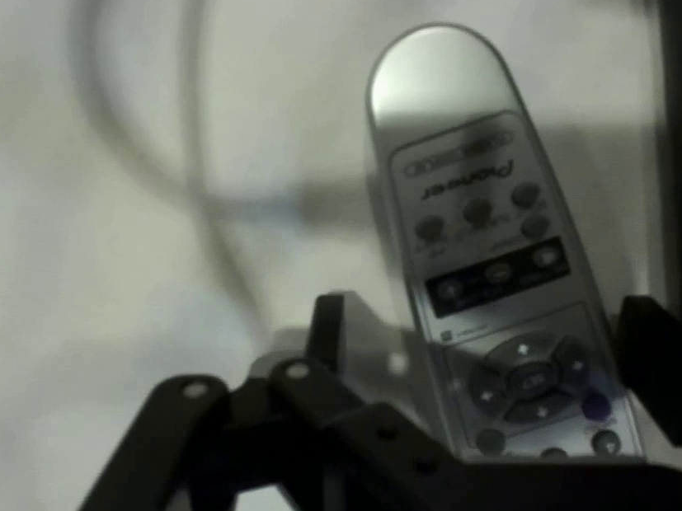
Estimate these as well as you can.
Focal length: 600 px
The spot at pixel x=472, y=125 has a depth from the camera of 15 centimetres.
The spot at pixel x=341, y=266 and the silver-grey remote control @ x=494, y=259 are 4 centimetres apart.
Going straight from the spot at pixel x=226, y=264 to the spot at pixel x=630, y=133 covers 12 centimetres.
Seen from the camera, the silver-grey remote control @ x=494, y=259 lies at a depth of 15 centimetres.
